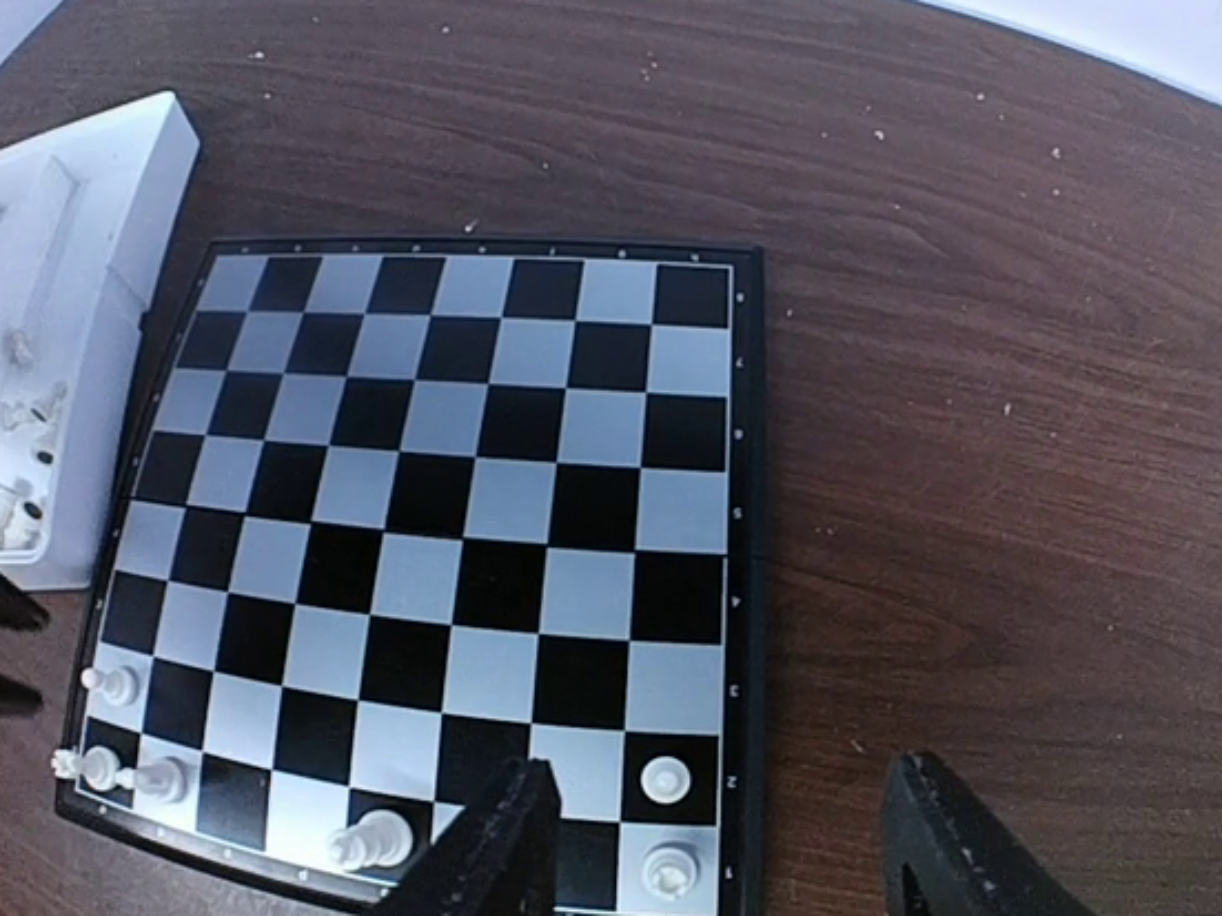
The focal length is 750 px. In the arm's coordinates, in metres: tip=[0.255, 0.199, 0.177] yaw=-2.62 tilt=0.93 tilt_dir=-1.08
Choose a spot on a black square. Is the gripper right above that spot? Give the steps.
Black square: at (582, 675)
Going straight down, the gripper lands at: (703, 787)
Gap right in the image ≈ -0.040 m
Gap up in the image ≈ 0.038 m
Image right, in the arm's axes = (cos(yaw), sin(yaw)) = (cos(-2.62), sin(-2.62)) = (-0.867, -0.498)
Image up, in the arm's axes = (-sin(yaw), cos(yaw)) = (0.498, -0.867)
Move = gap right × image right + gap up × image up = -0.040 × (-0.867, -0.498) + 0.038 × (0.498, -0.867) = (0.054, -0.013) m
Goal = tip + move = (0.255, 0.199) + (0.054, -0.013) = (0.309, 0.186) m
Distance to move = √(0.054² + (-0.013)²) = 0.056 m
Lined up (within 0.02 m)? 0.056 ≥ 0.02, so no
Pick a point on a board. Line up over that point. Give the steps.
Board: at (440, 522)
Going straight down, the gripper lands at: (703, 787)
Gap right in the image ≈ -0.096 m
Gap up in the image ≈ 0.091 m
Image right, in the arm's axes = (cos(yaw), sin(yaw)) = (cos(-2.62), sin(-2.62)) = (-0.867, -0.498)
Image up, in the arm's axes = (-sin(yaw), cos(yaw)) = (0.498, -0.867)
Move = gap right × image right + gap up × image up = -0.096 × (-0.867, -0.498) + 0.091 × (0.498, -0.867) = (0.129, -0.031) m
Goal = tip + move = (0.255, 0.199) + (0.129, -0.031) = (0.384, 0.168) m
Distance to move = √(0.129² + (-0.031)²) = 0.133 m
Lined up already (within 0.02 m)? 0.133 ≥ 0.02, so no
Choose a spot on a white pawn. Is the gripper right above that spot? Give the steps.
White pawn: at (380, 841)
Going straight down, the gripper lands at: (703, 787)
Gap right in the image ≈ -0.108 m
Gap up in the image ≈ -0.027 m
Image right, in the arm's axes = (cos(yaw), sin(yaw)) = (cos(-2.62), sin(-2.62)) = (-0.867, -0.498)
Image up, in the arm's axes = (-sin(yaw), cos(yaw)) = (0.498, -0.867)
Move = gap right × image right + gap up × image up = -0.108 × (-0.867, -0.498) + (-0.027) × (0.498, -0.867) = (0.080, 0.077) m
Goal = tip + move = (0.255, 0.199) + (0.080, 0.077) = (0.335, 0.276) m
Distance to move = √(0.080² + 0.077²) = 0.111 m
Lined up (within 0.02 m)? 0.111 ≥ 0.02, so no
